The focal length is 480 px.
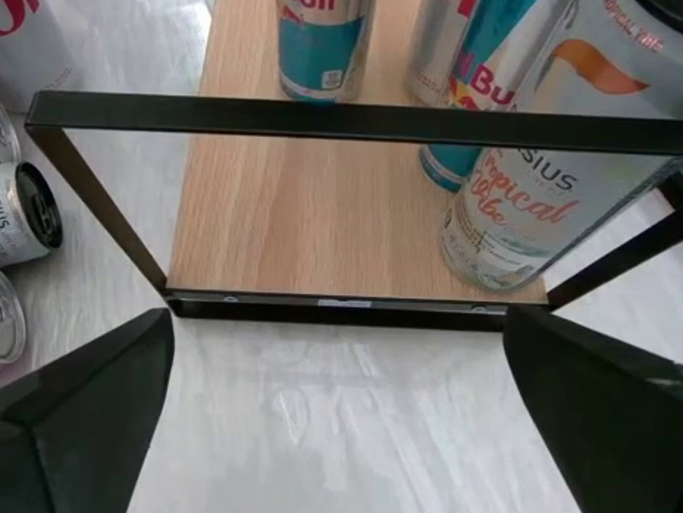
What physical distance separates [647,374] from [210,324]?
0.239 metres

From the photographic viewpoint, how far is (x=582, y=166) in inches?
5.72

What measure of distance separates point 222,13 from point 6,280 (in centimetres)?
22.1

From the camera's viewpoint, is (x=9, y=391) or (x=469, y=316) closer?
(x=9, y=391)

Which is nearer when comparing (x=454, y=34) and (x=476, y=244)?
(x=476, y=244)

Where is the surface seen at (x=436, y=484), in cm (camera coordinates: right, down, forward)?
(4.9, 11.9, 25.5)

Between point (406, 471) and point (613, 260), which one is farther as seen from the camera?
point (406, 471)

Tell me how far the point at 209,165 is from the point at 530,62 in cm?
17.1

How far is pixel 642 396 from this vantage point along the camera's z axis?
0.243 ft

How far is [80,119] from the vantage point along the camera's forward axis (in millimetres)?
115

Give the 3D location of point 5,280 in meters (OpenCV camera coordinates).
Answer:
(-0.186, 0.013, 0.248)

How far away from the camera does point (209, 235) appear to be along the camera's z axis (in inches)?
9.91

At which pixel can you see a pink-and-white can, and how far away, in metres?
[535,196], 0.167 metres

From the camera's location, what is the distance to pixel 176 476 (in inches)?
9.58

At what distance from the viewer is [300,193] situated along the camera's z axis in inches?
10.52

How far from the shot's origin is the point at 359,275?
0.250 metres

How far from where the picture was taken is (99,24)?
14.58 inches

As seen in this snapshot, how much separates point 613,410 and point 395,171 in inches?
8.35
